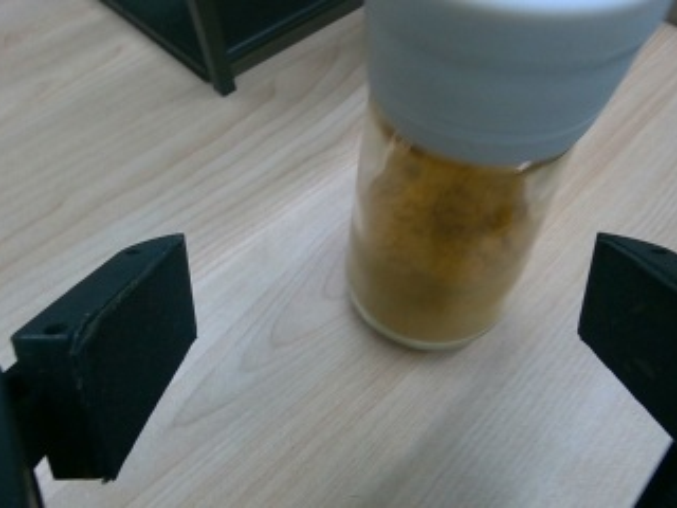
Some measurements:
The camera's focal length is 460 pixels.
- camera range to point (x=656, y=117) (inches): 10.0
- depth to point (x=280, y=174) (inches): 9.2
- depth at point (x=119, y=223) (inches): 8.8
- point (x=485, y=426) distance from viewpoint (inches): 6.6
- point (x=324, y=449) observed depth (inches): 6.5
